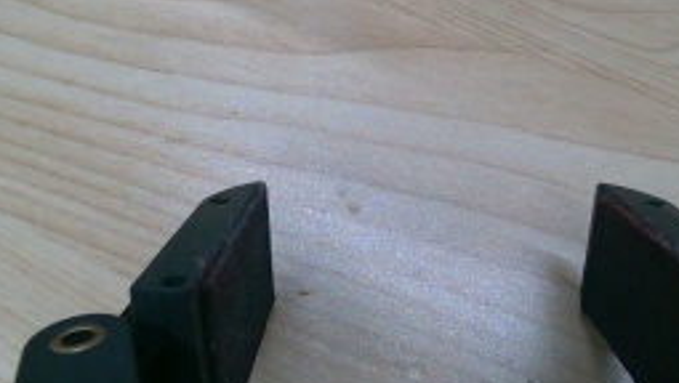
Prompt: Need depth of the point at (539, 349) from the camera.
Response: 101 millimetres

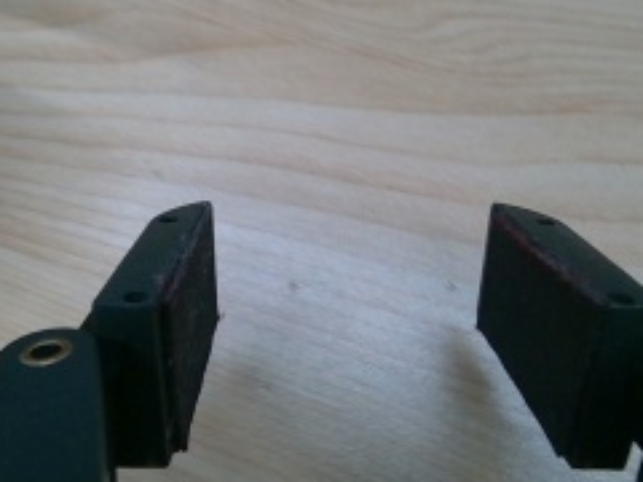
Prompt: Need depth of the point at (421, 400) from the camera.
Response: 114 millimetres

